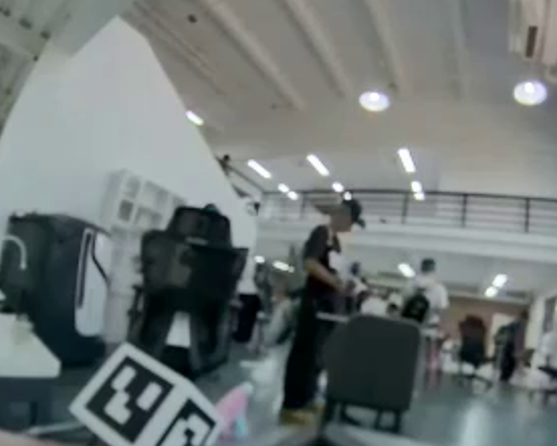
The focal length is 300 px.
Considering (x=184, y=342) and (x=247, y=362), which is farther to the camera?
(x=247, y=362)

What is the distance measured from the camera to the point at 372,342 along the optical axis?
1.07 meters

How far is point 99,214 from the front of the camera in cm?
313.6

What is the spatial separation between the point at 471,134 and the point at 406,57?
200.4 centimetres

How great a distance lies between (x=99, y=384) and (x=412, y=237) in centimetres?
599.6

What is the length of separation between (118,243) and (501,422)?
4289 millimetres

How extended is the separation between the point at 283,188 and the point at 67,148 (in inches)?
234.28

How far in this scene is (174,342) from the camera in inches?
51.51

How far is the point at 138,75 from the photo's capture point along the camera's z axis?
11.519 feet

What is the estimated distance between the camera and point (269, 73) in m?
6.56

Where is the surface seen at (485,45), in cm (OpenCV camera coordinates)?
(343.8, -328.2, 430.3)

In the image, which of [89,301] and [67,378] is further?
[89,301]

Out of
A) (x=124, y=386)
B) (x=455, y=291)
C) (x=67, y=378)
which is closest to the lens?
(x=124, y=386)

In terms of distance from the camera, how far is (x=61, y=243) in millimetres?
1795

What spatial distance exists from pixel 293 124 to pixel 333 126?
3.695 ft

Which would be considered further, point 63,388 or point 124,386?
point 63,388

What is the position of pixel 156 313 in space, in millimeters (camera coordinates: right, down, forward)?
(-586, 411, 1355)

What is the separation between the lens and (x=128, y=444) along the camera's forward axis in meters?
0.15

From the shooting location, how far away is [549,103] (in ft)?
13.92

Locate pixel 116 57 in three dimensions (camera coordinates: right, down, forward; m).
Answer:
(-1.871, -1.922, 3.214)

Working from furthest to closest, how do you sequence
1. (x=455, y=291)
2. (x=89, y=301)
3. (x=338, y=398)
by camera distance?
(x=455, y=291) > (x=89, y=301) > (x=338, y=398)

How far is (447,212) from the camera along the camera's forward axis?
212.32 inches

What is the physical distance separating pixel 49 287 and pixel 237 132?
7.51 m
